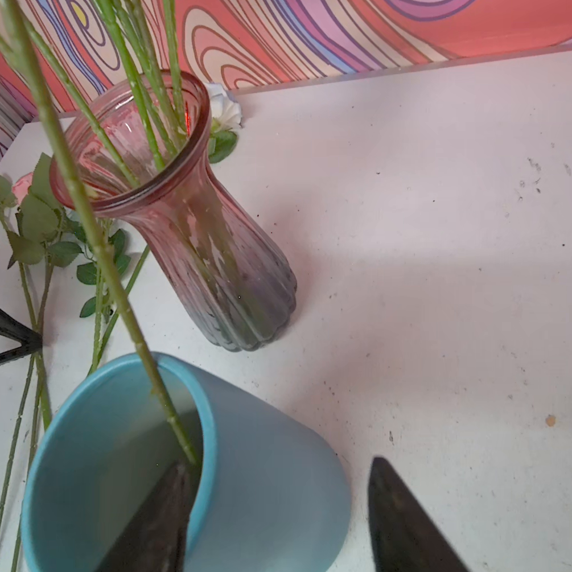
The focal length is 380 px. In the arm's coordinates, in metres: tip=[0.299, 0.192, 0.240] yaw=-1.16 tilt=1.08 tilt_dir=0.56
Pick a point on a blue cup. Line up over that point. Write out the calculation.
Blue cup: at (267, 527)
Going straight down, the gripper lands at: (361, 521)
Gap right in the picture ≈ -0.021 m
Gap up in the picture ≈ -0.007 m
Picture right, in the arm's axes = (cos(yaw), sin(yaw)) = (cos(-1.16), sin(-1.16)) = (0.399, -0.917)
Picture up, in the arm's axes = (-sin(yaw), cos(yaw)) = (0.917, 0.399)
Move = gap right × picture right + gap up × picture up = -0.021 × (0.399, -0.917) + (-0.007) × (0.917, 0.399) = (-0.015, 0.016) m
Goal = tip + move = (0.299, 0.192) + (-0.015, 0.016) = (0.284, 0.208) m
Length of the move = √((-0.015)² + 0.016²) = 0.022 m
Lined up to begin with (within 0.02 m)? 0.022 ≥ 0.02, so no
